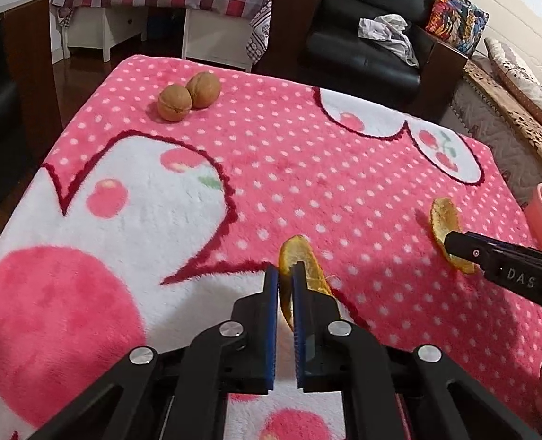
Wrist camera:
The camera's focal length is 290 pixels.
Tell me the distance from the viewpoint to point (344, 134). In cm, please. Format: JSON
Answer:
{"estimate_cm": 28.5}
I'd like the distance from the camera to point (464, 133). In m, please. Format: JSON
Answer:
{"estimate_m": 0.991}
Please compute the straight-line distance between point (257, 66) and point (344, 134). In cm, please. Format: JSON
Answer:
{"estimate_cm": 111.6}
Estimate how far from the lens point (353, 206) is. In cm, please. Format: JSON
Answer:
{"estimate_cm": 22.3}
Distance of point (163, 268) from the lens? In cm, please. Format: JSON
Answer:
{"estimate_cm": 15.7}
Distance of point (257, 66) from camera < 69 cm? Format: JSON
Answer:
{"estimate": false}
